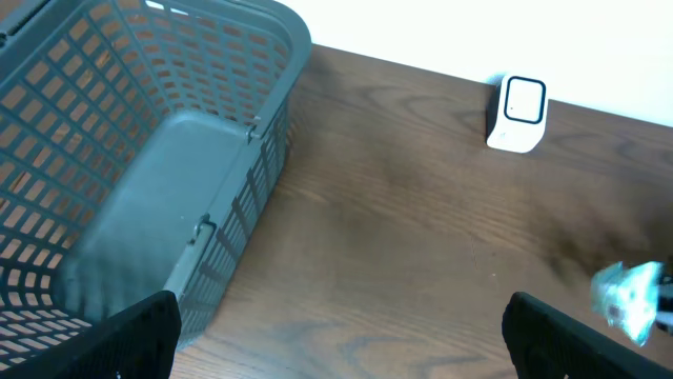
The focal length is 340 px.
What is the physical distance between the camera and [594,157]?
26.31 inches

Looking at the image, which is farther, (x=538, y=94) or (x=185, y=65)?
(x=538, y=94)

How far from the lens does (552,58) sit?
24.93 inches

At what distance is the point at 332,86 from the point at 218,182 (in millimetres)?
300

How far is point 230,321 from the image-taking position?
50.6 cm

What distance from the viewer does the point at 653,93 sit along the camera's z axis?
2.134 feet

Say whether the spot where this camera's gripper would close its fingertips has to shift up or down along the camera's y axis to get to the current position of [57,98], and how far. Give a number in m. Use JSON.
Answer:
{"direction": "up", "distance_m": 0.141}

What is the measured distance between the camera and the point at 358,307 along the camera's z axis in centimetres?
52.6

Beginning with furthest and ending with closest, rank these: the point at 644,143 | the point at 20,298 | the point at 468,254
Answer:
1. the point at 644,143
2. the point at 468,254
3. the point at 20,298

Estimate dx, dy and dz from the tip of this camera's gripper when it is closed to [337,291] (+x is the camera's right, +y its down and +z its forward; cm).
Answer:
(-0.1, 12.5, 43.9)

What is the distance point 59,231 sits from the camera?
47.4 centimetres

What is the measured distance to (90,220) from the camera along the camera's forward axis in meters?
0.518

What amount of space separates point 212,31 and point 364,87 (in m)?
0.345

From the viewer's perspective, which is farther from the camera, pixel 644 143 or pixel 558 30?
pixel 644 143

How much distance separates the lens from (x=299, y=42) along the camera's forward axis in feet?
1.191

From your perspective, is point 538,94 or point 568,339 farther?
point 538,94

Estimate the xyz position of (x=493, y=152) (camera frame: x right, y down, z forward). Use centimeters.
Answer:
(29.9, -7.2, 65.7)

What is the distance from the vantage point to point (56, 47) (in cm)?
39.2

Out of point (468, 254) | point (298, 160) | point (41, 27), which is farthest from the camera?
point (298, 160)

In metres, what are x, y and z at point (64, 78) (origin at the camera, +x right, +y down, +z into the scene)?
(-0.324, -0.131, 0.401)

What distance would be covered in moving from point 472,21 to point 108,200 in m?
0.685

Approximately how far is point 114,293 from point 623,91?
96.1cm

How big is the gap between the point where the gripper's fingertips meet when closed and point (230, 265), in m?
0.401

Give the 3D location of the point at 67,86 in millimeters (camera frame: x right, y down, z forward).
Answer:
(-327, -124, 409)

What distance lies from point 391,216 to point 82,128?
468 mm

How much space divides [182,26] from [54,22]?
5.20 inches

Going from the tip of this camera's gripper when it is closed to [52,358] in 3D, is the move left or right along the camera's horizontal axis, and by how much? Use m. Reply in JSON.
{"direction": "left", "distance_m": 0.051}
